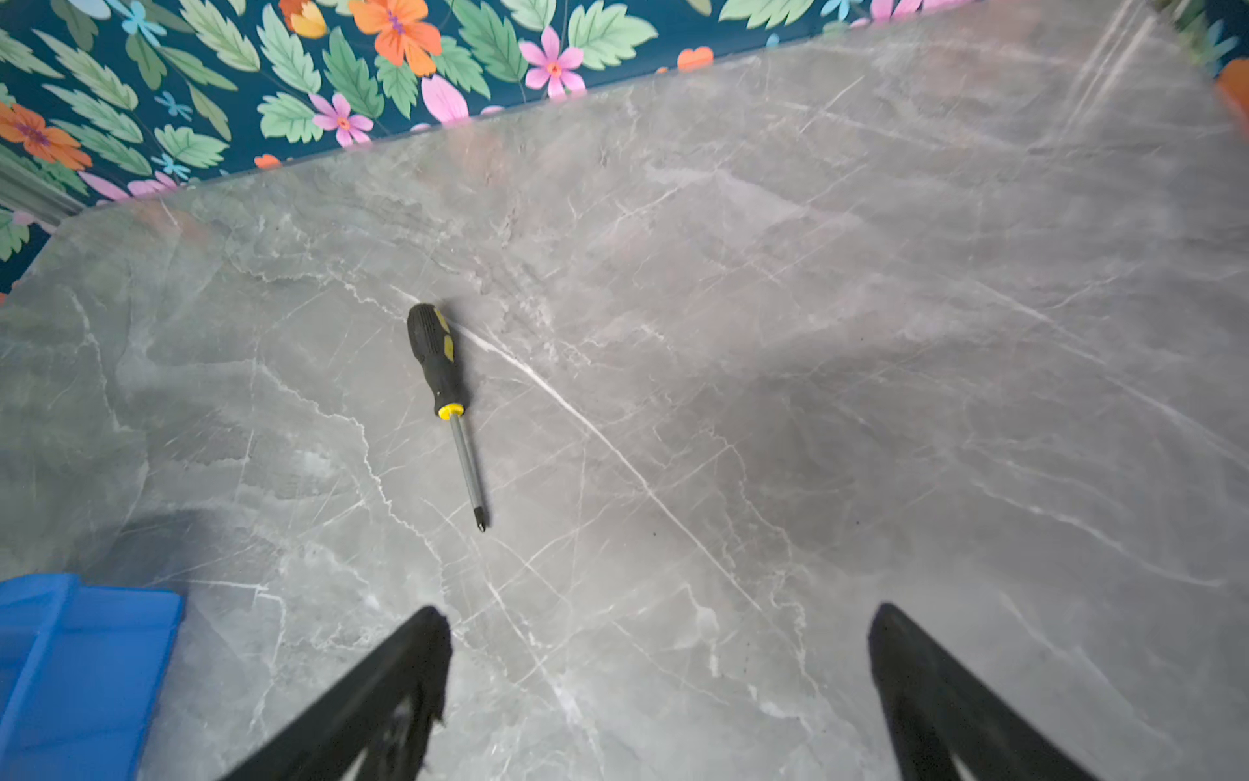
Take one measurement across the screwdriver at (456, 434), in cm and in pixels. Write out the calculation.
Actual size ≈ 15.3 cm
Opposite edges: (421, 303), (483, 532)
Size in pixels = √((483 − 421)² + (532 − 303)²) = 237 px
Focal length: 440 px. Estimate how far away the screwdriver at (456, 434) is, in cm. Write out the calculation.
Depth = focal length × actual size ÷ size in pixels = 440 × 15.3 ÷ 237 = 28.4 cm
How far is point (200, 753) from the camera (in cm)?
23.7
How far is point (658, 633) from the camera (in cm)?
20.7
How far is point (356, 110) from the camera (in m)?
0.456
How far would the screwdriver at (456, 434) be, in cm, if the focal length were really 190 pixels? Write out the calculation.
Depth = focal length × actual size ÷ size in pixels = 190 × 15.3 ÷ 237 = 12.3 cm
